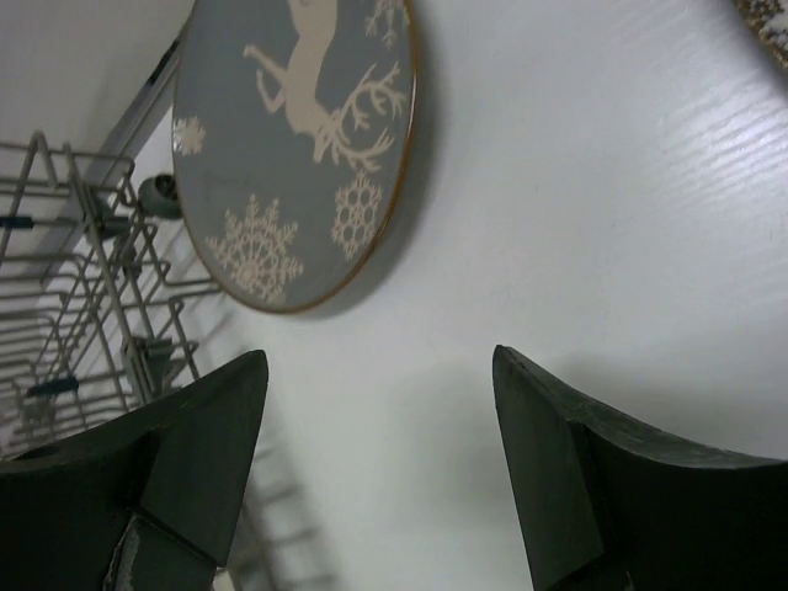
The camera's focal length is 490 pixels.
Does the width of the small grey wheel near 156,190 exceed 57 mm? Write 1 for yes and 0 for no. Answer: 0
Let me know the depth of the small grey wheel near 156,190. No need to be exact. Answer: 33 cm
